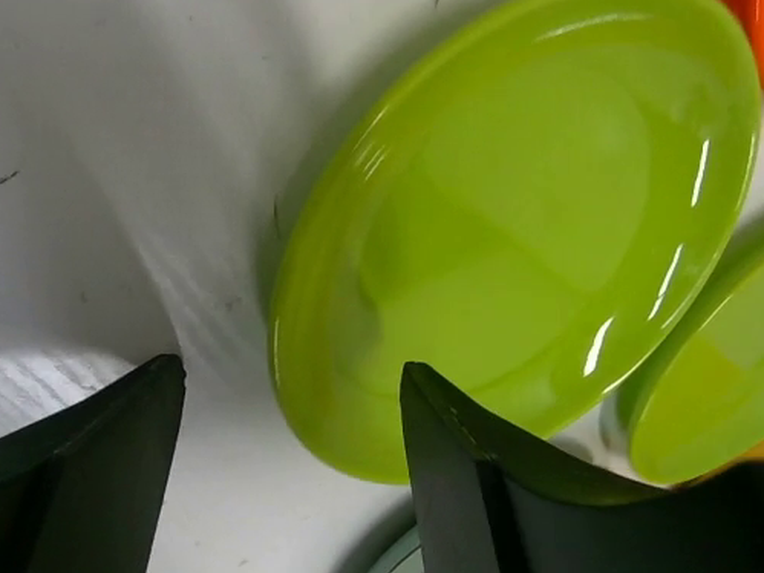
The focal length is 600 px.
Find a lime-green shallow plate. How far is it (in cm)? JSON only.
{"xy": [516, 224], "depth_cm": 16.5}
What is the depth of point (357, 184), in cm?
13.1
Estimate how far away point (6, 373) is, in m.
0.132
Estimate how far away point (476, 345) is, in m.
0.186
